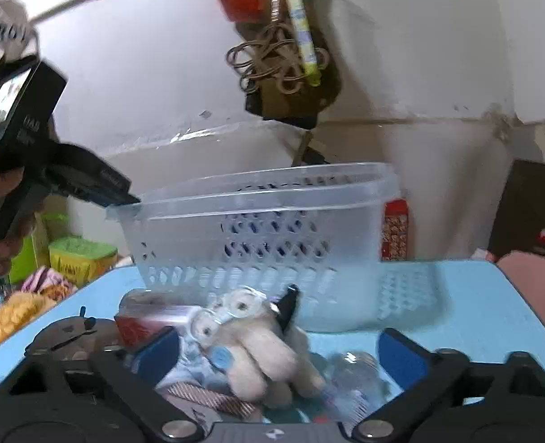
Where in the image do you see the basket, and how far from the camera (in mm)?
(265,230), 261 mm

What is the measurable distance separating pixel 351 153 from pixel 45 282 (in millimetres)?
1172

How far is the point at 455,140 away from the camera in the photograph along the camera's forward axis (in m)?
1.114

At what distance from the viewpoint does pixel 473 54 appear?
1.031 metres

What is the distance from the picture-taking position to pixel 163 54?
109.8 centimetres

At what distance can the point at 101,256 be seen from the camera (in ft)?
3.669

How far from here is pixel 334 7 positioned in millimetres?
1042

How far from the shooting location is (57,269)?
1.087 m

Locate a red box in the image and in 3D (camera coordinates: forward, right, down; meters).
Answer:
(140, 324), at (0.235, -0.102, 0.077)

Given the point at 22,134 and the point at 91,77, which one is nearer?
the point at 22,134

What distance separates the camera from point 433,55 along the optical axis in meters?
1.052

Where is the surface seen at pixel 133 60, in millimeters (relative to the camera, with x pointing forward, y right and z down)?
(1103, -528, -625)

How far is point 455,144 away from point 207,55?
0.971 m

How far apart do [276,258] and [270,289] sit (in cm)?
3.4

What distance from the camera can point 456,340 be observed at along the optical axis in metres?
0.237

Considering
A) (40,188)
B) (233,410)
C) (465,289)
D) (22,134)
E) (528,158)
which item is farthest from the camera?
(528,158)

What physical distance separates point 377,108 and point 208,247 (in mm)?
1025

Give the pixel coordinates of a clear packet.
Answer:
[351,369]

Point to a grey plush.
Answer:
(68,333)

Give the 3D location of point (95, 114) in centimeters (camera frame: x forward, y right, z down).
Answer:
(114.8, -69.4, -43.7)
